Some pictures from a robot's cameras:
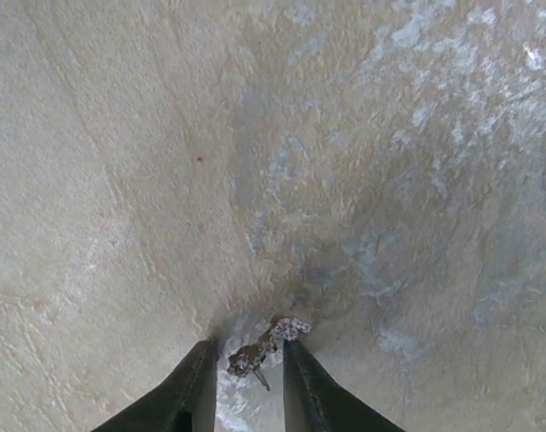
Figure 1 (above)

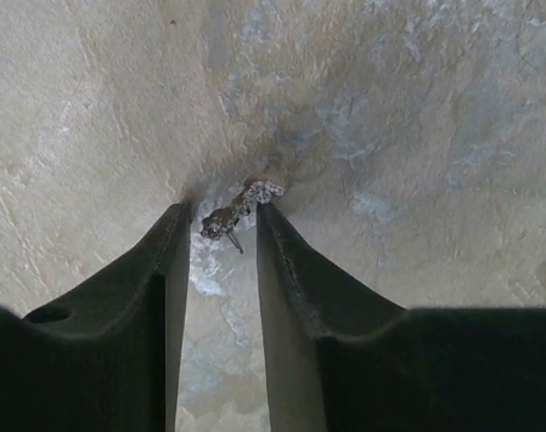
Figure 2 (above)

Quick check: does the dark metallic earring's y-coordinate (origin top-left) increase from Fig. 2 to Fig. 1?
yes
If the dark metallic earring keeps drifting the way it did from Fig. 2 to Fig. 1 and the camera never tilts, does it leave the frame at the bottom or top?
bottom
